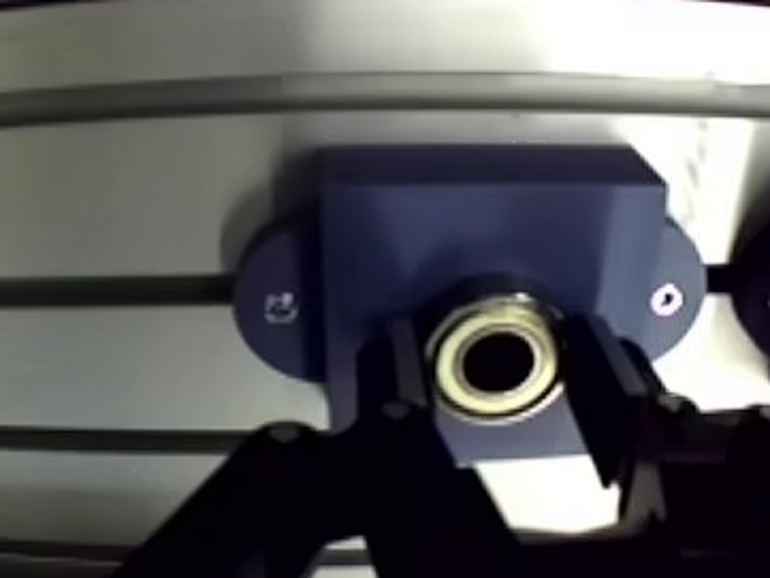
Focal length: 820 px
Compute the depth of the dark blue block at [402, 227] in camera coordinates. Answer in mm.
Somewhere near 171 millimetres.
